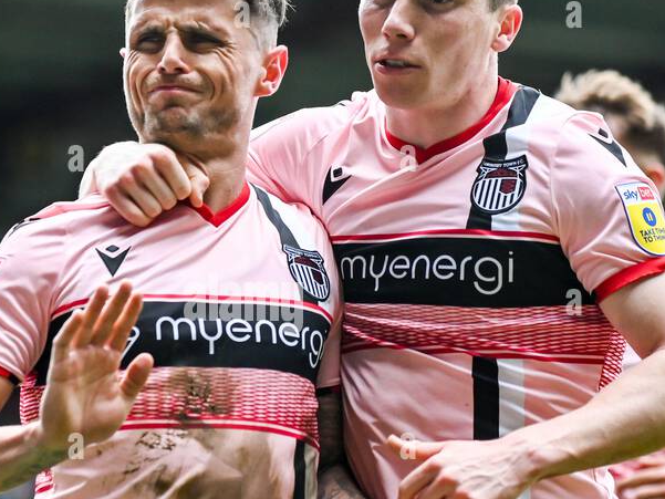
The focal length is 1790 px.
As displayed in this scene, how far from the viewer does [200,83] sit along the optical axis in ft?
11.0

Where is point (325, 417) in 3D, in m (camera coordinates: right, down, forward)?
(-0.01, 0.32, 3.40)

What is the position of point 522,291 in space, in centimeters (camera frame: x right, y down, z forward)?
(35, 8, 334)

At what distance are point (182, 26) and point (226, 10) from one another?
0.10 meters

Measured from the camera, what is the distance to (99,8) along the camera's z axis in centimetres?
1660

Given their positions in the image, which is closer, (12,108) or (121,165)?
(121,165)

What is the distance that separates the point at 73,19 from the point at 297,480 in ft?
46.2

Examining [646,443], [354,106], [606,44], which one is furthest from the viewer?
[606,44]

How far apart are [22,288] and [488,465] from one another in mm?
890

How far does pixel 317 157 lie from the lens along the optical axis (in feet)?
12.0

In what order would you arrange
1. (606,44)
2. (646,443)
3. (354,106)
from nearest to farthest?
(646,443)
(354,106)
(606,44)

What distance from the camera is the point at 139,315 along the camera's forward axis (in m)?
3.17

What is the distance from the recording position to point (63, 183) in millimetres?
19439

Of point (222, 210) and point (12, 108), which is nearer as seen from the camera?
point (222, 210)

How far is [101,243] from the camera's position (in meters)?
3.26

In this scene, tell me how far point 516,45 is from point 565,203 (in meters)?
13.9

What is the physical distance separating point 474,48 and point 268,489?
943 millimetres

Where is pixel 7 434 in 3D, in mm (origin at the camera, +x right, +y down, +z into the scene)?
(-532, 302, 2896)

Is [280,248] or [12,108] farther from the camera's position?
[12,108]

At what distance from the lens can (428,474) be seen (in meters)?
2.95

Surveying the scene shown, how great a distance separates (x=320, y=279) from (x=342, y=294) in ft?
0.30

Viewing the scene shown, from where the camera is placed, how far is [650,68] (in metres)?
18.6

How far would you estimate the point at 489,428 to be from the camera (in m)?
3.31
